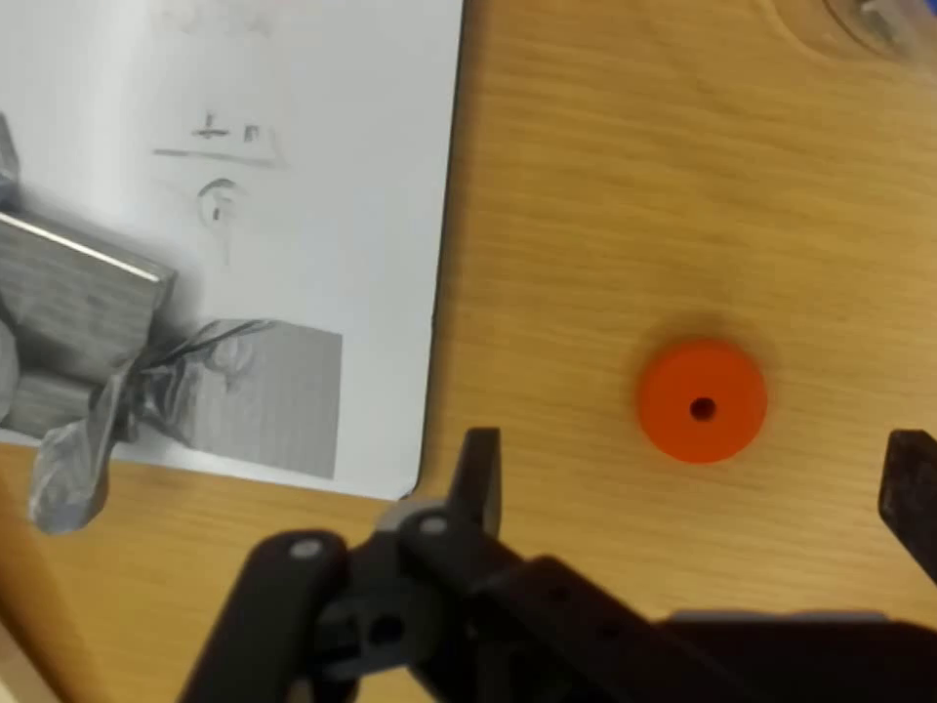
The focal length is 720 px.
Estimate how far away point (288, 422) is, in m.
0.216
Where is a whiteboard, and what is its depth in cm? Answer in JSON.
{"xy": [232, 123], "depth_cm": 19.0}
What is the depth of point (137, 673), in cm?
25.6
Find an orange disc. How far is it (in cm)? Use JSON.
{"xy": [701, 387], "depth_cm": 20.1}
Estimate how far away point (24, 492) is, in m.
0.233
